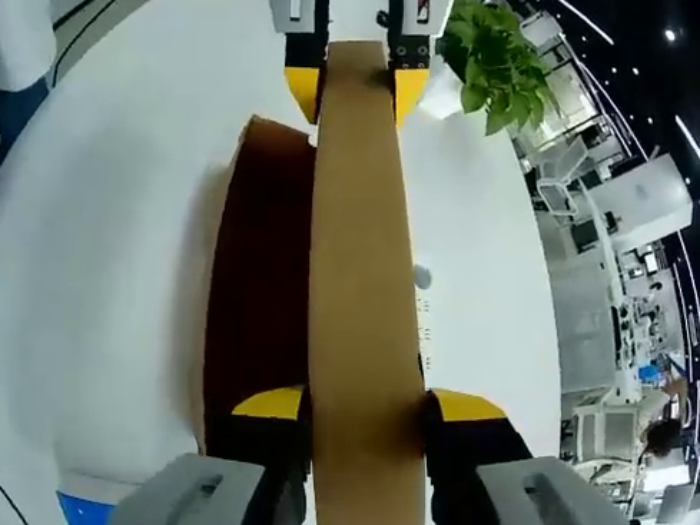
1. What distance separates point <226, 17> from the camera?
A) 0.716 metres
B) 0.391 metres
B
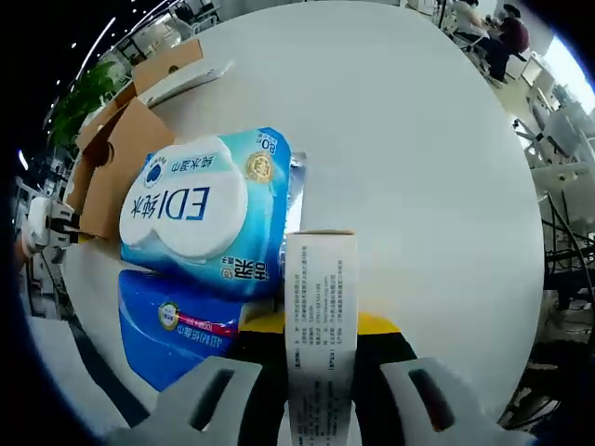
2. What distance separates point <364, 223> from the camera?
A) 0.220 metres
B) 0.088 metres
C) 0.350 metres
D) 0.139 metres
D
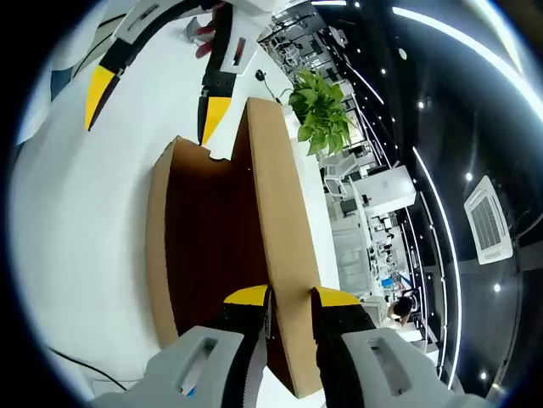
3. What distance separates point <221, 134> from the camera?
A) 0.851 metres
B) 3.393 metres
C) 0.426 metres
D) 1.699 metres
C
